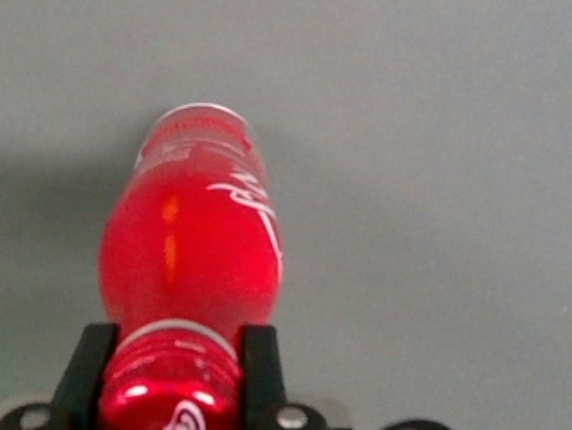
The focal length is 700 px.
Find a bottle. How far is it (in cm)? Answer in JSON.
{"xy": [192, 252], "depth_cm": 14.5}
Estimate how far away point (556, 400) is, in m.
0.379
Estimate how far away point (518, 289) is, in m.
0.360
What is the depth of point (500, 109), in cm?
33.3
